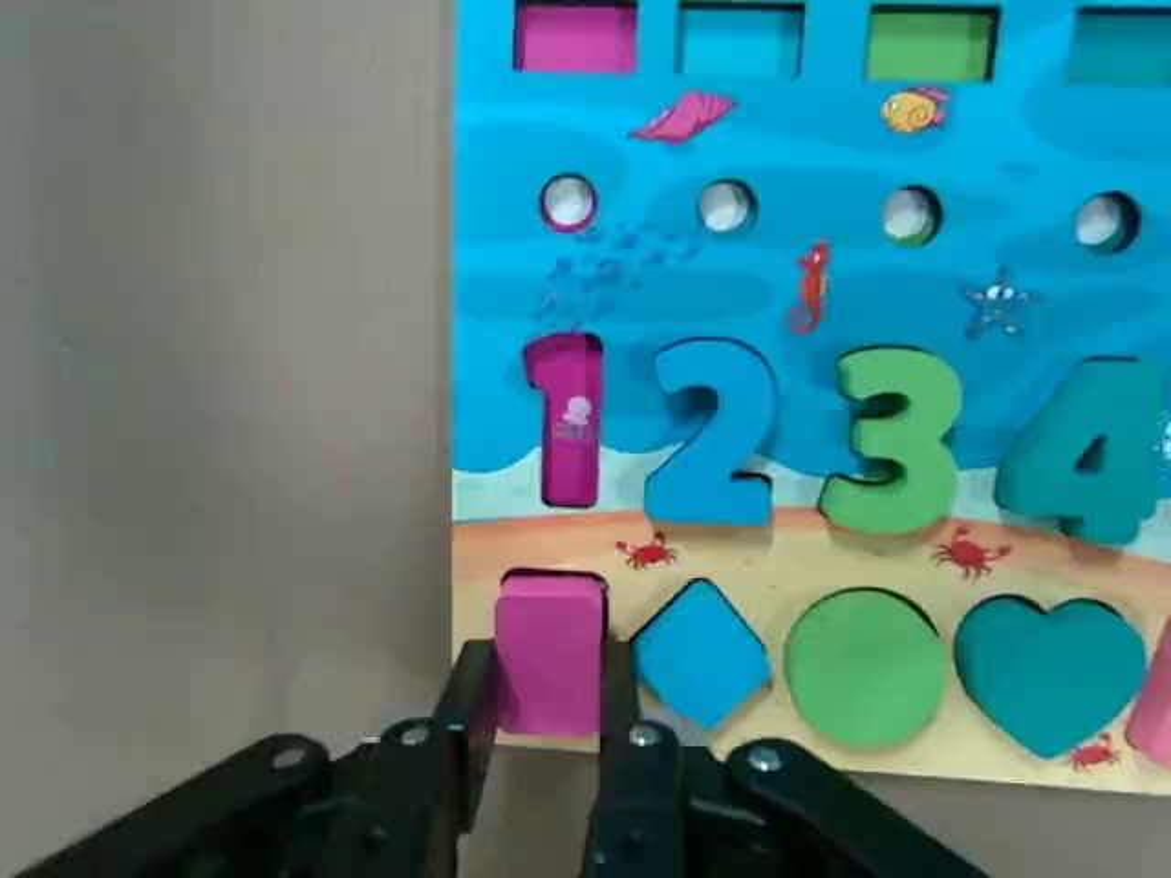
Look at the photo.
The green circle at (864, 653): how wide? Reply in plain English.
Roughly 3 centimetres.
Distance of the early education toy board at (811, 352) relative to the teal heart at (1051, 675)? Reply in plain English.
~9 centimetres
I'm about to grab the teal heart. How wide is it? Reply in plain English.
About 4 centimetres.
